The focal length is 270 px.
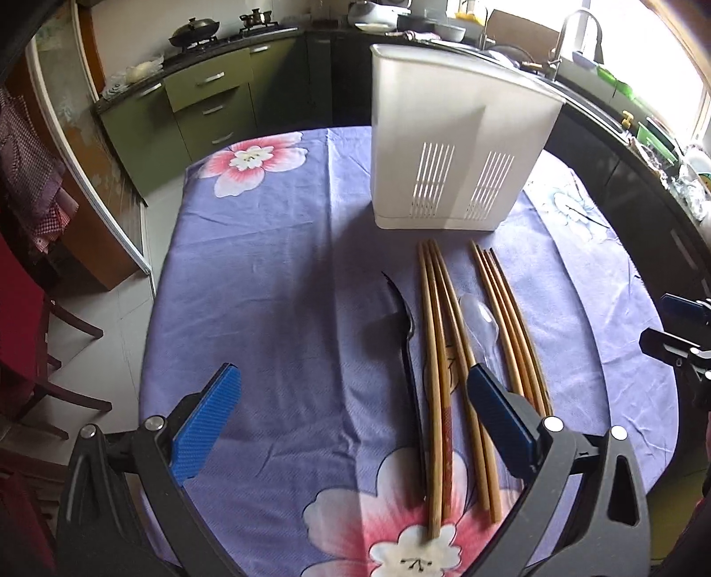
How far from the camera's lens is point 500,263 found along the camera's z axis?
237 millimetres

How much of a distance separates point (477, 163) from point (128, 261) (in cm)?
148.8

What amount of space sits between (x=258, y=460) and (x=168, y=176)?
185.7 cm

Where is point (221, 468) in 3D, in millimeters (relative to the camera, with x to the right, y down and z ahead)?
(-93, 126, 147)

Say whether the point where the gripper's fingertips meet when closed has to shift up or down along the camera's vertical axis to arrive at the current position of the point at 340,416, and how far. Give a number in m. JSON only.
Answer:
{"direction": "down", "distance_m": 0.050}

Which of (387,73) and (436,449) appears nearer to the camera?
(387,73)

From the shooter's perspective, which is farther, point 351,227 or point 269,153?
point 269,153

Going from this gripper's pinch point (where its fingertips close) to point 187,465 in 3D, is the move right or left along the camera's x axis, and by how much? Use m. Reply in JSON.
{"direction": "left", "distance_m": 0.052}

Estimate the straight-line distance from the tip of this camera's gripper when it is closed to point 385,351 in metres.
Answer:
0.070

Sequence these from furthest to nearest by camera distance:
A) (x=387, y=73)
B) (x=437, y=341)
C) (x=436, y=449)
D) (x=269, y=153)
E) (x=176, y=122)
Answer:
(x=176, y=122)
(x=269, y=153)
(x=437, y=341)
(x=436, y=449)
(x=387, y=73)

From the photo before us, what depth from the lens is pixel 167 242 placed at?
1.224 meters

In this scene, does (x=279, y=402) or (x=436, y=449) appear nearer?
(x=436, y=449)

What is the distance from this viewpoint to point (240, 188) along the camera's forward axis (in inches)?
11.62

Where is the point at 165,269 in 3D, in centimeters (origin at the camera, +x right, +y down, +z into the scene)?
(-19.6, -2.3, 23.6)

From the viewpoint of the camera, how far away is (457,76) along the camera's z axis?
121 millimetres

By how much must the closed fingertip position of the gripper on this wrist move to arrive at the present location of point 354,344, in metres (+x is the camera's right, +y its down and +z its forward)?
(0.002, 0.004, 0.068)

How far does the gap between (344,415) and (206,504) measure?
0.129 m

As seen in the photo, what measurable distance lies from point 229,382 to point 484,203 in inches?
9.53

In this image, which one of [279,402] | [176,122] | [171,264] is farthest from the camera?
[176,122]

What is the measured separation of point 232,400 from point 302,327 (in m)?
0.106

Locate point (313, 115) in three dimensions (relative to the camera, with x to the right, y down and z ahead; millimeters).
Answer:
(-283, -1249, 1641)

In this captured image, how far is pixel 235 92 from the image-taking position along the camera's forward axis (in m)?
1.189

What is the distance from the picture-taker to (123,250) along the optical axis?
95.4cm

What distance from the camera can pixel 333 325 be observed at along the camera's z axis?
0.676ft

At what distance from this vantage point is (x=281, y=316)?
0.688 ft

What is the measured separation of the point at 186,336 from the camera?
0.199 meters

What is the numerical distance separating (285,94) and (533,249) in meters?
1.798
